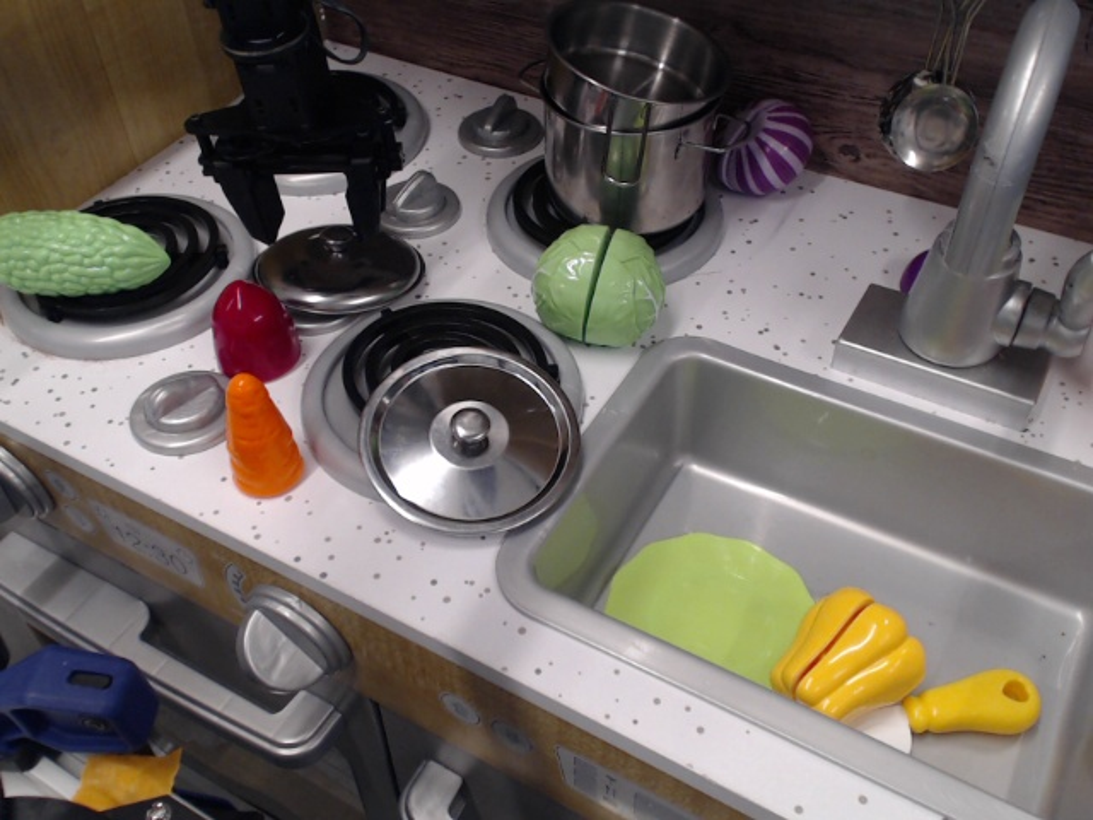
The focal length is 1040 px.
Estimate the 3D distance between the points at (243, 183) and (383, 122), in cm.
7.8
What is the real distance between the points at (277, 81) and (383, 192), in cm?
8.4
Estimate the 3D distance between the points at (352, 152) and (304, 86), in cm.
3.8
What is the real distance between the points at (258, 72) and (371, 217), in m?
0.087
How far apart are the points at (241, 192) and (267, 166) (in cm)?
1.8
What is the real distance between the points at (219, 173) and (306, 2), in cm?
9.7
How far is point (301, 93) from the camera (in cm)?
47.4
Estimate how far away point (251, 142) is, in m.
0.519
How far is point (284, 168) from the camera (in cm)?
51.2
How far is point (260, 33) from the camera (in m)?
0.453
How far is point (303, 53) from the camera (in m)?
0.473
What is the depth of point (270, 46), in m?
0.453
